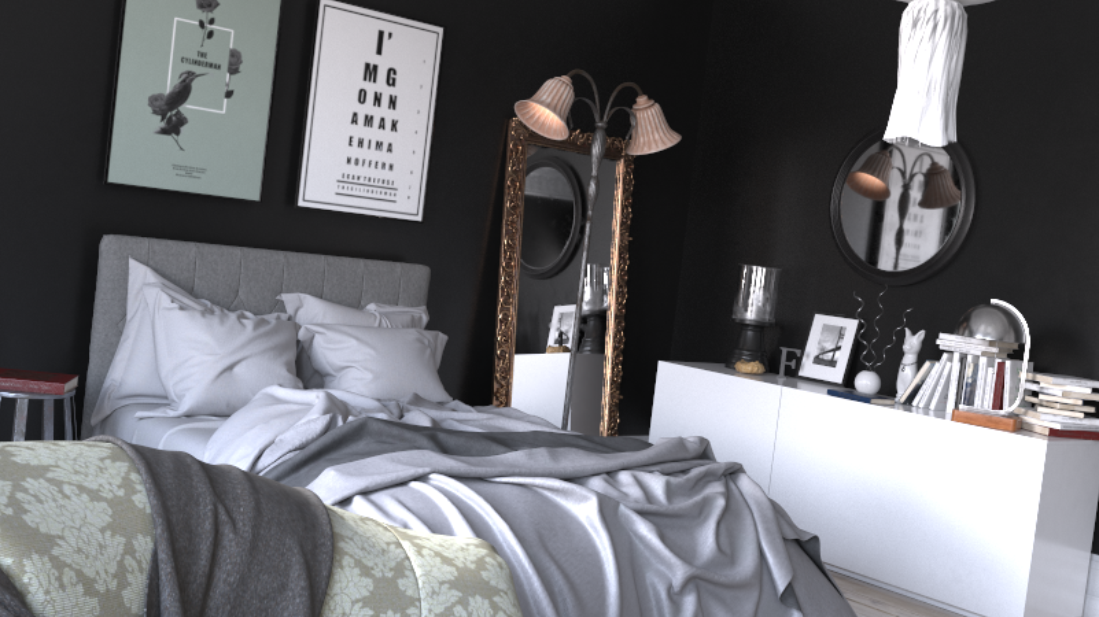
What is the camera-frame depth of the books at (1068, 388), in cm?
571.8
